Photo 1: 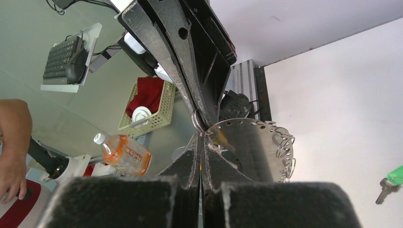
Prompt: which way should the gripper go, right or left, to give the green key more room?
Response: left

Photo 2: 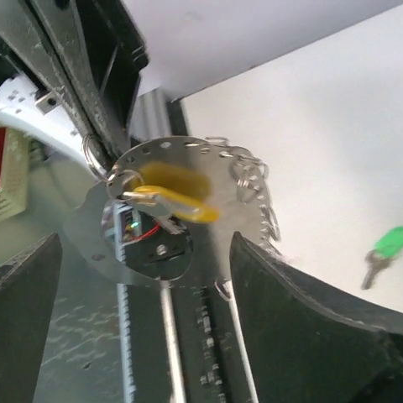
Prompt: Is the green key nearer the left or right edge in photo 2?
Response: right

